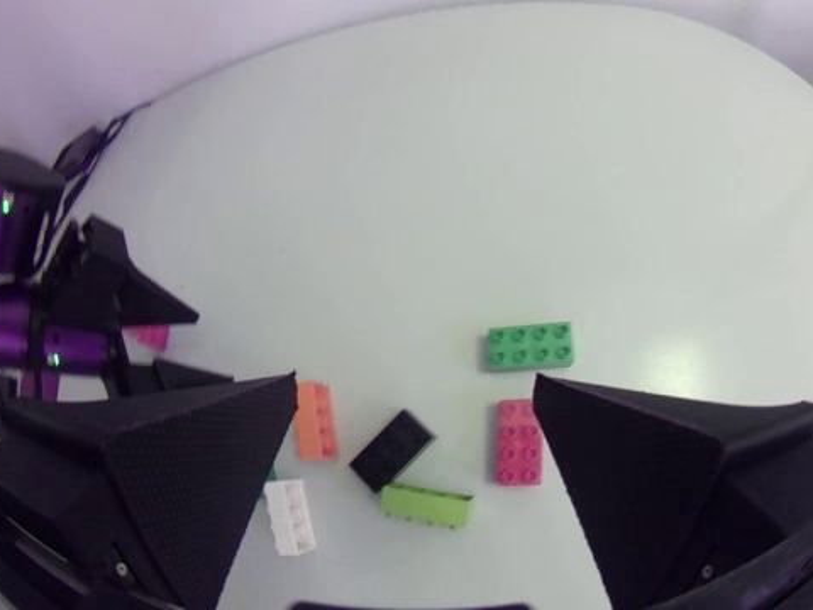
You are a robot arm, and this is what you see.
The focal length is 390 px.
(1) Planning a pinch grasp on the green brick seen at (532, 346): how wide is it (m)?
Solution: 0.032 meters
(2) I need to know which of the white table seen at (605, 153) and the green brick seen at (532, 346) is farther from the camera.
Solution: the white table
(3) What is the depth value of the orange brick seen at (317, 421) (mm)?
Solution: 278 millimeters
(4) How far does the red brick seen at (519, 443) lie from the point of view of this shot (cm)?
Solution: 24.6 centimeters
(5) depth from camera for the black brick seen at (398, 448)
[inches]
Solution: 10.4 inches
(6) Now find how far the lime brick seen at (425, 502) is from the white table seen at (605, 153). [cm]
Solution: 35.1 centimeters
